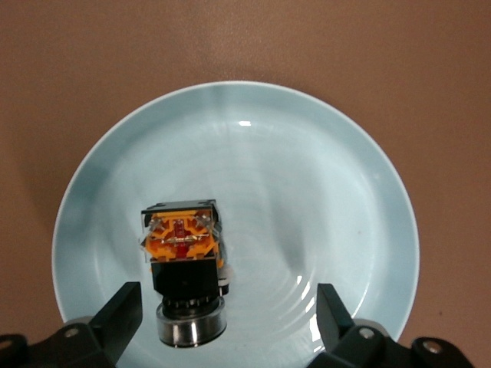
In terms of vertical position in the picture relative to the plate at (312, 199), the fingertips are further down.
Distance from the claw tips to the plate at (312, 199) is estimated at 72 mm.
